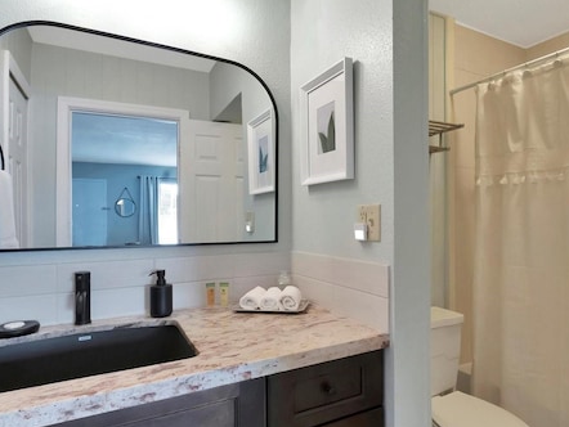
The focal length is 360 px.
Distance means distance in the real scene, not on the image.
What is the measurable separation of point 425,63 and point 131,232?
1.17 m

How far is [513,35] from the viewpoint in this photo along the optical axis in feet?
7.30

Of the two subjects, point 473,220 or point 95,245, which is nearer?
point 95,245

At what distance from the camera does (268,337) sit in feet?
3.56

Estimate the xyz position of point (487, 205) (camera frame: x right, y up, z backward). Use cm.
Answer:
(112, 4, -191)

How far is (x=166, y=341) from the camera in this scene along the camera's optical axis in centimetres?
130

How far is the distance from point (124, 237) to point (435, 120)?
1728 mm

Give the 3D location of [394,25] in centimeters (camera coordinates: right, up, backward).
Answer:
(34, 56, -109)

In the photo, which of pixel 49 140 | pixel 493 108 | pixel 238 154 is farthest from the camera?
pixel 493 108

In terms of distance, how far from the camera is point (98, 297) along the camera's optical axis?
1345 millimetres

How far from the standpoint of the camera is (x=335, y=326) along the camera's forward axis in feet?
3.85

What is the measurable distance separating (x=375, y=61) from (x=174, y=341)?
3.73ft

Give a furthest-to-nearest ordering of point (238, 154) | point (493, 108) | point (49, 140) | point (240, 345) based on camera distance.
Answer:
point (493, 108)
point (238, 154)
point (49, 140)
point (240, 345)

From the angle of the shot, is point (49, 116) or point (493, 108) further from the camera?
point (493, 108)

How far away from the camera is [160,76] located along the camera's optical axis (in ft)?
4.92

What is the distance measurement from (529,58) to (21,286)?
119 inches

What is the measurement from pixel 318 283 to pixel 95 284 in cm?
80

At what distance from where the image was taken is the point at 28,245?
1.28 metres

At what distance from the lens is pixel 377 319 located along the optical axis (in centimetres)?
111

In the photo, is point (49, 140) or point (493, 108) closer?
point (49, 140)

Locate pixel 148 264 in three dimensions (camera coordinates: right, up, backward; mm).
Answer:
(-502, -195, -1427)

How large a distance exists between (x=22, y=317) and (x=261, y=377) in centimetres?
85

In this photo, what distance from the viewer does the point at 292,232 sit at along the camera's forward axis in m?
1.66
